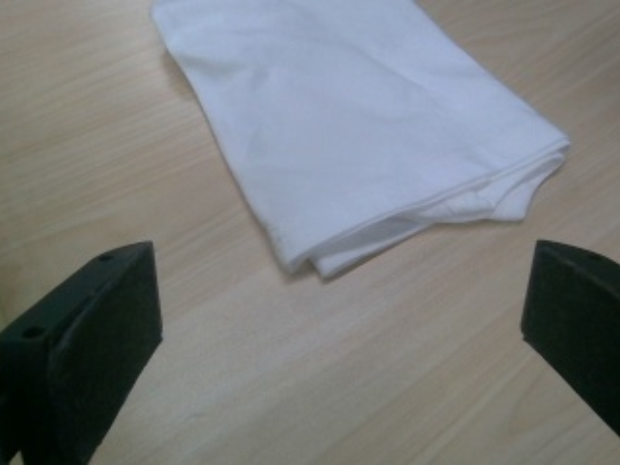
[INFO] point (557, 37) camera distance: 30.4 centimeters.
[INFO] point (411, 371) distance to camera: 18.5 centimeters.
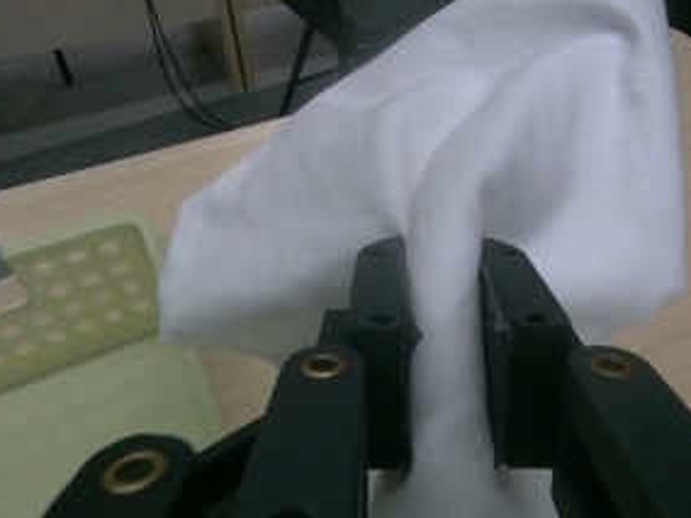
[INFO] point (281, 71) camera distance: 175.0 centimeters.
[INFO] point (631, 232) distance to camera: 11.5 centimeters.
